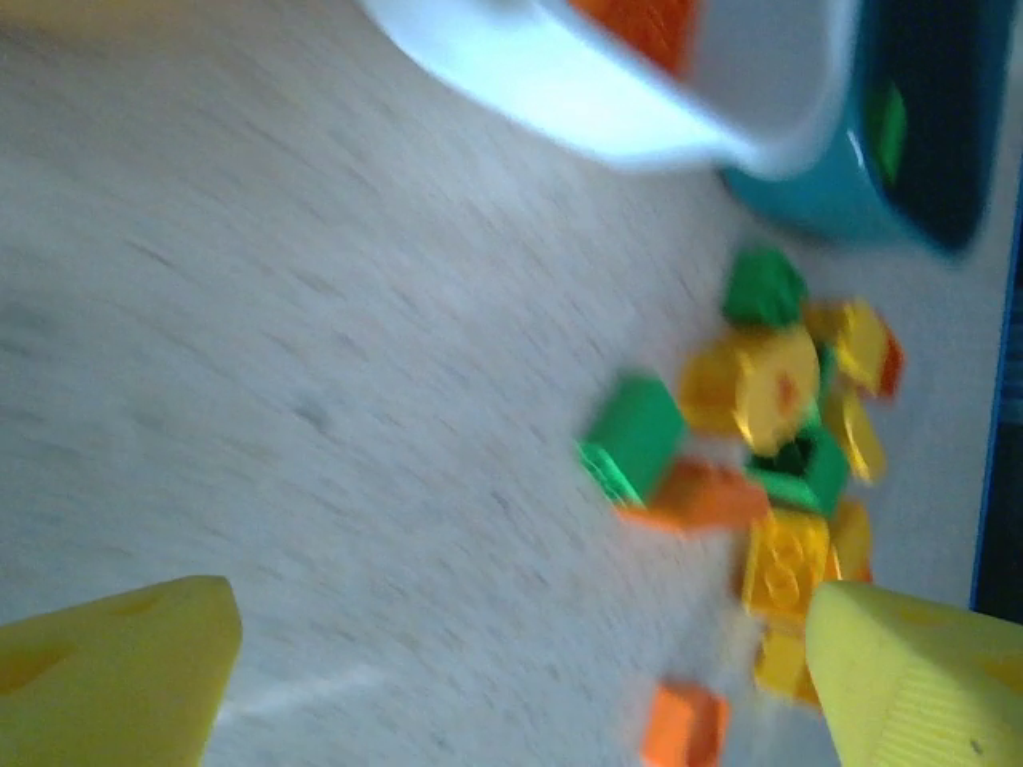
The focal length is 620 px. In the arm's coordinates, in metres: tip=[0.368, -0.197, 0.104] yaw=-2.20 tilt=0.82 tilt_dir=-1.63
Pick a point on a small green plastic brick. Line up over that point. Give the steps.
Small green plastic brick: at (627, 451)
Going straight down, the gripper lands at: (289, 496)
Offset right in the picture ~ 0.115 m
Offset up in the picture ~ 0.000 m
Picture right, in the arm's axes = (cos(yaw), sin(yaw)) = (cos(-2.20), sin(-2.20)) = (-0.589, -0.808)
Picture up, in the arm's axes = (-sin(yaw), cos(yaw)) = (0.808, -0.589)
Move = offset right * picture right + offset up * picture up = 0.115 * (-0.589, -0.808) + 0.000 * (0.808, -0.589) = (-0.068, -0.093) m
New position = tip + move = (0.368, -0.197) + (-0.068, -0.093) = (0.300, -0.290) m
Length of the move = sqrt((-0.068)**2 + (-0.093)**2) = 0.115 m
Lined up to begin with (within 0.02 m)? 0.115 >= 0.02, so no
